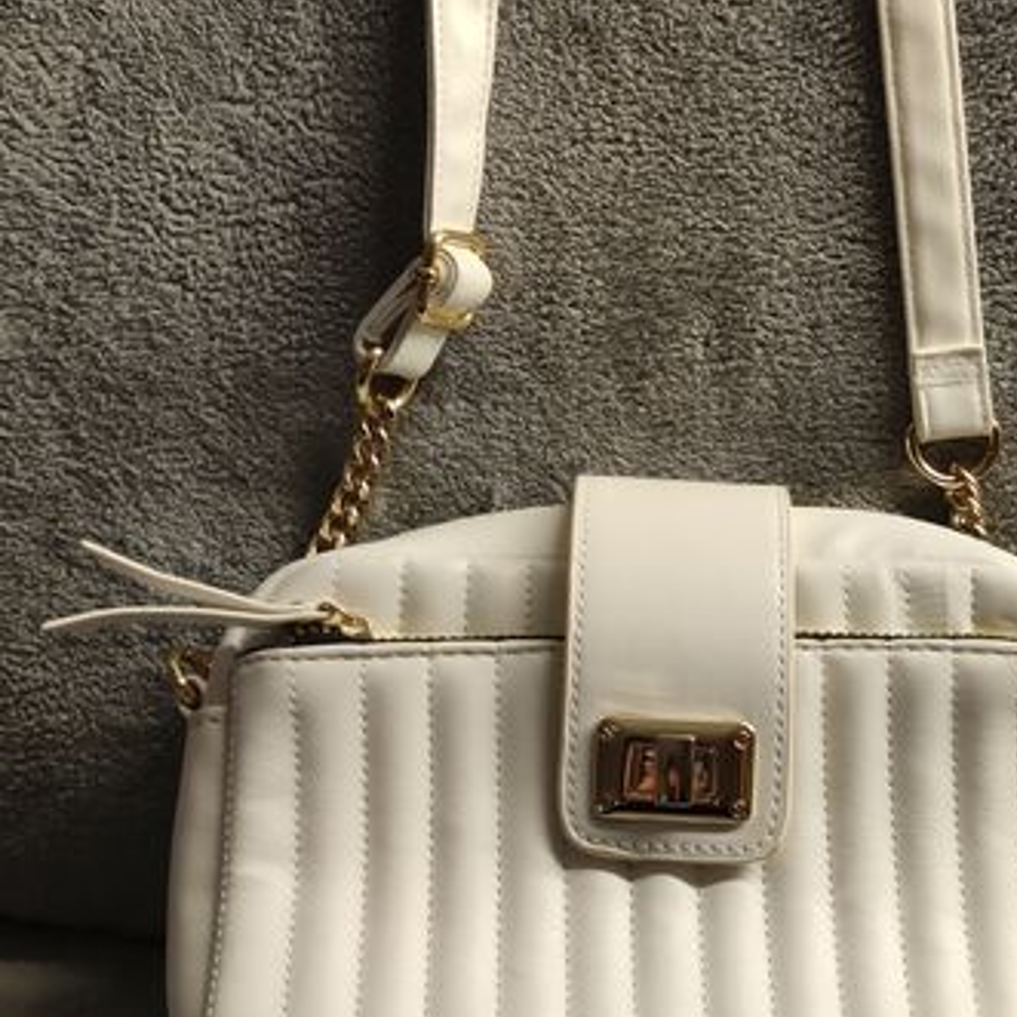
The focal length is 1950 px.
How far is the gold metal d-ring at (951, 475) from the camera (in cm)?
50.5
